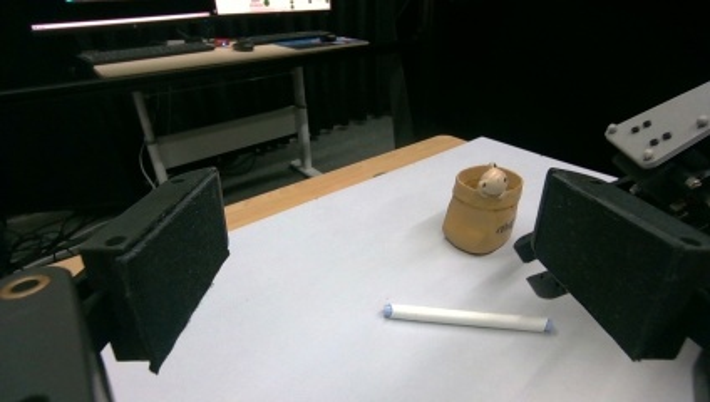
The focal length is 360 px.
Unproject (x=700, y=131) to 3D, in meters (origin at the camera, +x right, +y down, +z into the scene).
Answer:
(0.207, -0.042, 0.216)

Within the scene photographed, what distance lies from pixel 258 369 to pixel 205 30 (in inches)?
64.59

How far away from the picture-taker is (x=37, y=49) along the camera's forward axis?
1.360 meters

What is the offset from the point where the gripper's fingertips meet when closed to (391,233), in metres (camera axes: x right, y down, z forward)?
(0.036, 0.038, 0.345)

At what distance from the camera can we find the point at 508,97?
1.250 metres

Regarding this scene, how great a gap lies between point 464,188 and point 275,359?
0.823 ft

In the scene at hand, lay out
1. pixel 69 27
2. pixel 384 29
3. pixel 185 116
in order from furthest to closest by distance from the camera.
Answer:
pixel 384 29 > pixel 185 116 > pixel 69 27

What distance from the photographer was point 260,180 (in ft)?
6.843

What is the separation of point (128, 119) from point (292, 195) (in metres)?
1.477

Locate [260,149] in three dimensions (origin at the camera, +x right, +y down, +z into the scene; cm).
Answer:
(-62.8, -34.4, 242.3)

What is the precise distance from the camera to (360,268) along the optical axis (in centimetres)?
40.1

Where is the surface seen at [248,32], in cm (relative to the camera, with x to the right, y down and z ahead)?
(-60.3, -96.1, 206.0)

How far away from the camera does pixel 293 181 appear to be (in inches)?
80.63

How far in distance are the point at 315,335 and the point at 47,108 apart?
1691 mm

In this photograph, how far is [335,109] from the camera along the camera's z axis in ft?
8.754

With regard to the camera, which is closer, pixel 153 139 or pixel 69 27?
pixel 69 27

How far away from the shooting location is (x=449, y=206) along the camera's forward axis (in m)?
0.421

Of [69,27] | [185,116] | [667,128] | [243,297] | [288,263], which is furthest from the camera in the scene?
[185,116]

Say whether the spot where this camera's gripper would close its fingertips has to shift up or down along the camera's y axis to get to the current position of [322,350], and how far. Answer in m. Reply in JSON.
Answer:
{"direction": "down", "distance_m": 0.125}

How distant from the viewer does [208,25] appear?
5.119ft

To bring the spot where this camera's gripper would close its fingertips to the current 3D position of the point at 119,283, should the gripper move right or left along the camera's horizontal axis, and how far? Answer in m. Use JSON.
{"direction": "left", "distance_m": 0.052}

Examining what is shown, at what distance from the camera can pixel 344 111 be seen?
8.917 ft

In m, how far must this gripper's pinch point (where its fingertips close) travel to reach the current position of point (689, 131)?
0.228

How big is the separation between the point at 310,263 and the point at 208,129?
158.2cm

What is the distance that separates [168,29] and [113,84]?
68.0 centimetres

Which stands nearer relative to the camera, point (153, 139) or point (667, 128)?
point (667, 128)

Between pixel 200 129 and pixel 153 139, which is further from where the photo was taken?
pixel 200 129
